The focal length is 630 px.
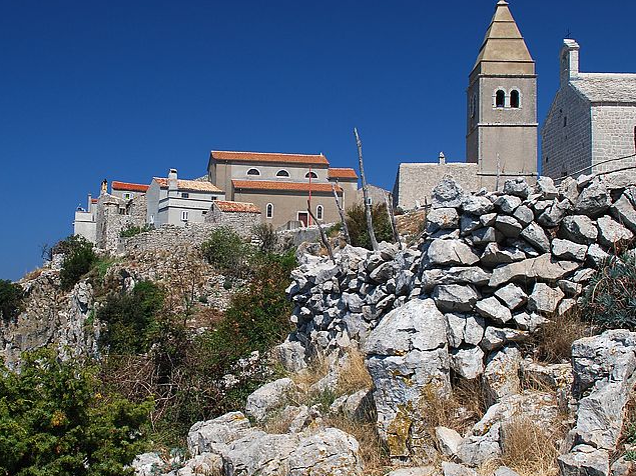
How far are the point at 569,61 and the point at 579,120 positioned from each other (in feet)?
7.83

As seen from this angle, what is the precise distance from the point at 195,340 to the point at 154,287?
15.0m

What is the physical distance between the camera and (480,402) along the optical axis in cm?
648

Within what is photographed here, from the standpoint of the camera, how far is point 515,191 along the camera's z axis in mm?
7367

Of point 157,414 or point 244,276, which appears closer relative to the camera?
point 157,414

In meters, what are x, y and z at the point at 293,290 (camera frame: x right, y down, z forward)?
(-0.47, 1.02, 12.21)

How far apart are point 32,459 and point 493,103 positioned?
32666mm

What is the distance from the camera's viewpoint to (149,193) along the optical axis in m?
40.9

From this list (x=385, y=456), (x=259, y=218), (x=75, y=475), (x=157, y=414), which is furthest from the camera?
(x=259, y=218)

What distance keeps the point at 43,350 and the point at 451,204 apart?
4.93 metres

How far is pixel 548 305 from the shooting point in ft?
22.5

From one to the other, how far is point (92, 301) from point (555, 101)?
2133 cm

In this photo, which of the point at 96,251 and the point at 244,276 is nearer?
the point at 244,276

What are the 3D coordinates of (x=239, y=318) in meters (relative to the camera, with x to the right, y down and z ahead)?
(-1.67, 1.73, 13.36)

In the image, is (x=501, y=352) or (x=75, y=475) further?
(x=501, y=352)

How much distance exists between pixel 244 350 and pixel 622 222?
22.7 ft

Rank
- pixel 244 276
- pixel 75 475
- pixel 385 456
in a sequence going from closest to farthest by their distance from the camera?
pixel 75 475 → pixel 385 456 → pixel 244 276

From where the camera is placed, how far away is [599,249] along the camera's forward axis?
703 centimetres

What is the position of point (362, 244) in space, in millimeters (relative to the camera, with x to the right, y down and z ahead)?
(1571, 242, 22730)

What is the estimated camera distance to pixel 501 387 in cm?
635

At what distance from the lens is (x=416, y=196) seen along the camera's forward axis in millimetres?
31965

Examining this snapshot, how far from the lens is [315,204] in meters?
42.0

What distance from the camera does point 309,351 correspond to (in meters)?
10.7
